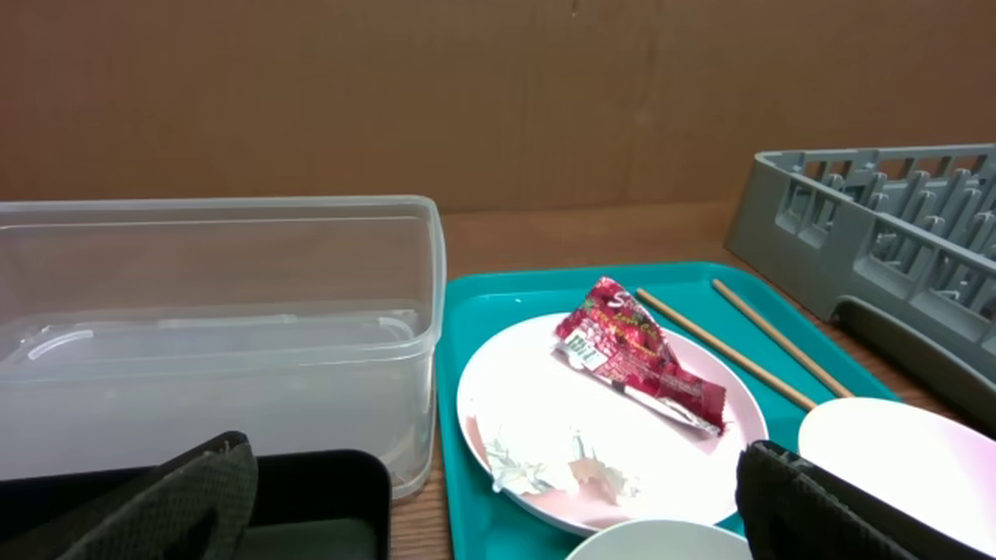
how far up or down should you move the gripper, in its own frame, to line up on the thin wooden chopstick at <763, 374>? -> Move 14.7 centimetres down.
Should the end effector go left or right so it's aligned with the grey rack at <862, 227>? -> Right, no doubt.
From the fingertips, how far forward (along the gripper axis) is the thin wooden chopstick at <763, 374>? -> 22.6 centimetres more.
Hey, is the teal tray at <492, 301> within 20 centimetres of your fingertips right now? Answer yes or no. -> no
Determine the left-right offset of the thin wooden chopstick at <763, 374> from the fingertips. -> From here, 19.0 centimetres right.
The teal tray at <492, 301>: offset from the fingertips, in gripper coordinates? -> Shift 0.6 centimetres left, 13.8 centimetres down and 31.9 centimetres forward.
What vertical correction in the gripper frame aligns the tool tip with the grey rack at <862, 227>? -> In the tool frame, the vertical correction needed to align with the grey rack at <862, 227> is 6.7 centimetres down.
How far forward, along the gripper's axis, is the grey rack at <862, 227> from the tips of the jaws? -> I'd say 31.2 centimetres.
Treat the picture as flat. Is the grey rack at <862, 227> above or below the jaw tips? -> In the picture, the grey rack at <862, 227> is above the jaw tips.
